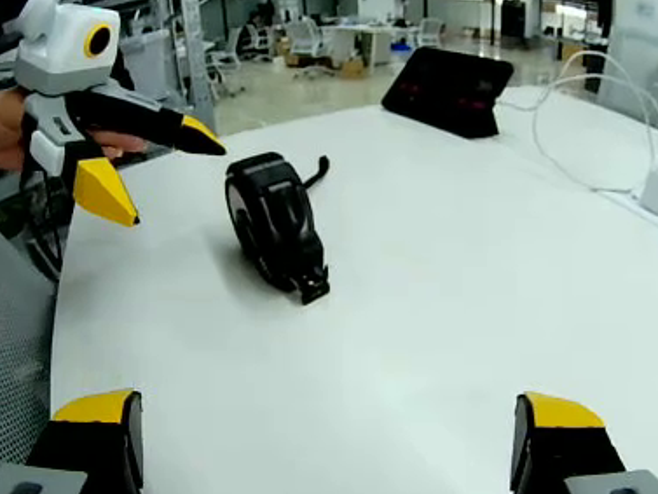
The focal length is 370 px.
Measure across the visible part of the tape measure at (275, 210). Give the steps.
Physical size ≈ 10.0 cm
Edges: (275, 152), (277, 288)
Size in pixels = √((277 − 275)² + (288 − 152)²) = 136 px
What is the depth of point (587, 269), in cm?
25.3
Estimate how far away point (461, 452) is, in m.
0.148
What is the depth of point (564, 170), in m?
0.410
